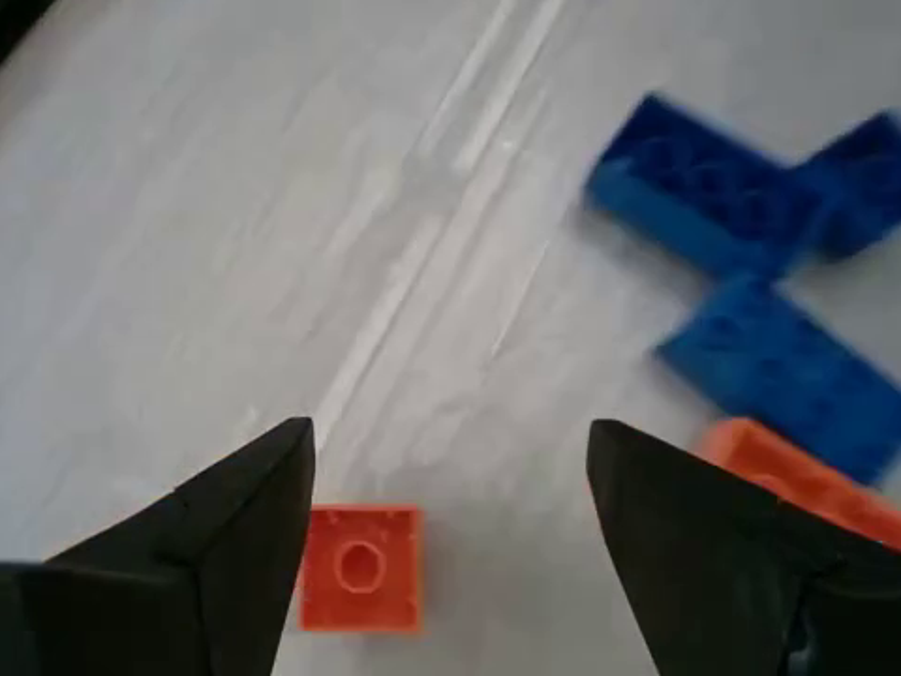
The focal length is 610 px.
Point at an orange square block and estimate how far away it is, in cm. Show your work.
Pixel: (361, 566)
Opposite edges: (361, 506), (361, 629)
Apparent size = 629 - 506 = 123 px
True size: about 3.1 cm
Distance from the camera = focal length * true size / apparent size = 610 * 3.1 / 123 = 15.4 cm
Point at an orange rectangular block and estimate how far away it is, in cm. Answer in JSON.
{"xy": [744, 447], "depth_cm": 16.2}
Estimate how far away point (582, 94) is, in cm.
22.2
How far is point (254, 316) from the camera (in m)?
0.206
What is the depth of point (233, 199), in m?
0.218
